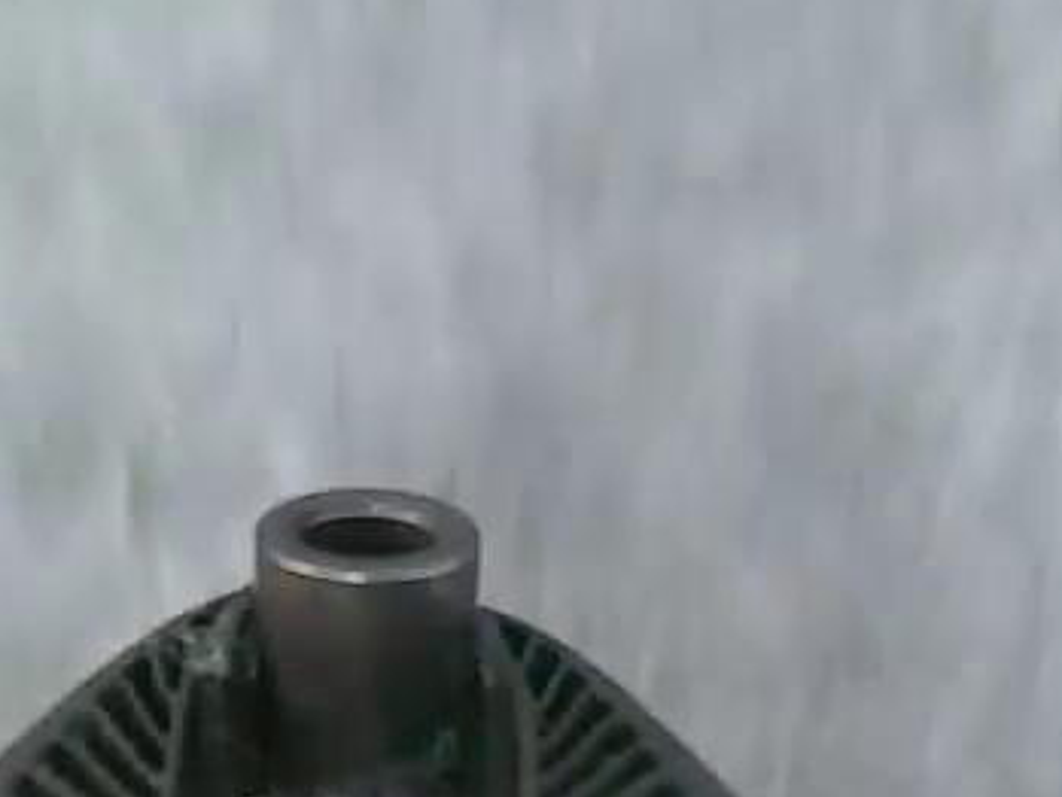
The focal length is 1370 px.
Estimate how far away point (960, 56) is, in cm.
19.2
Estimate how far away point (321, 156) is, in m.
0.185
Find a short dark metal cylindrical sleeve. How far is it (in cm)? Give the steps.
Location: (369, 573)
Endpoints: (266, 717), (461, 721)
Apparent size = √((461 − 266)² + (721 − 717)²) = 195 px
Actual size ≈ 1.6 cm
Depth = focal length × actual size / apparent size = 1370 × 1.6 / 195 = 11.2 cm
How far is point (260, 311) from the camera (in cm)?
17.9
